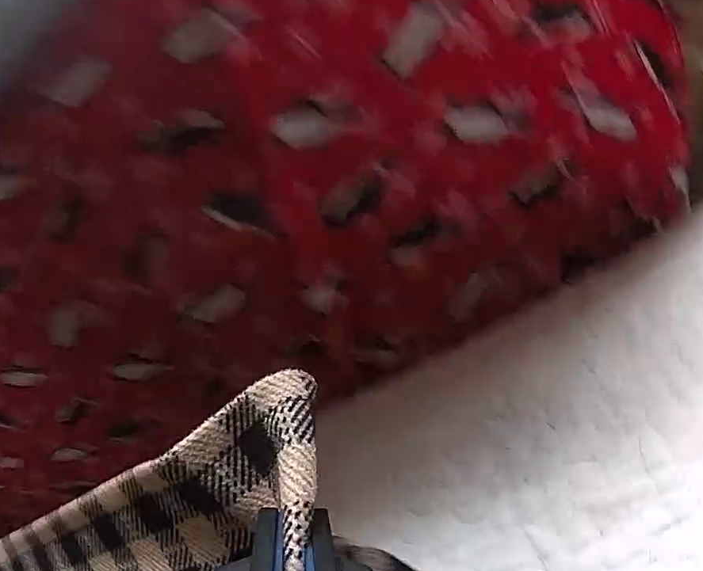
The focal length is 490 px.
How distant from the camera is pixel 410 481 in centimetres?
24.1

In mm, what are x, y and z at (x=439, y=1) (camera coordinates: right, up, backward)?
(50, 152, -224)

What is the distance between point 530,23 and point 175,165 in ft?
0.70

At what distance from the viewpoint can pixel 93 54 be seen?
228mm

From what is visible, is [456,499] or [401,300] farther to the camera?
[401,300]

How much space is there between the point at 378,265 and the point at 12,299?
0.26 meters

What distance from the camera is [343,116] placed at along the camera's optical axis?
25.5 cm

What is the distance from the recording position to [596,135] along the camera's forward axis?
10.04 inches

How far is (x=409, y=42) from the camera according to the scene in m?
0.23

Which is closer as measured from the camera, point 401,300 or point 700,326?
point 700,326

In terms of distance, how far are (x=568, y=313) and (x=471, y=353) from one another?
65 mm

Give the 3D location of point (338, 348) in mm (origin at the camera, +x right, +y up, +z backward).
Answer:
(-8, -41, -323)

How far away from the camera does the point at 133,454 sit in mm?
388

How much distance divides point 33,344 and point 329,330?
9.03 inches

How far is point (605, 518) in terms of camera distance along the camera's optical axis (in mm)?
167

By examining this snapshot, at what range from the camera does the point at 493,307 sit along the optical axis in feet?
1.00

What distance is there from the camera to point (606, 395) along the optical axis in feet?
0.69

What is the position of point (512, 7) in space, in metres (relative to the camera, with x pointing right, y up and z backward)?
(0.089, 0.153, -0.223)

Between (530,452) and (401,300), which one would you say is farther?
(401,300)

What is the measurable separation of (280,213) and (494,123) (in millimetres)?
133

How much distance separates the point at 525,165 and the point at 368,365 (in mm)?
167
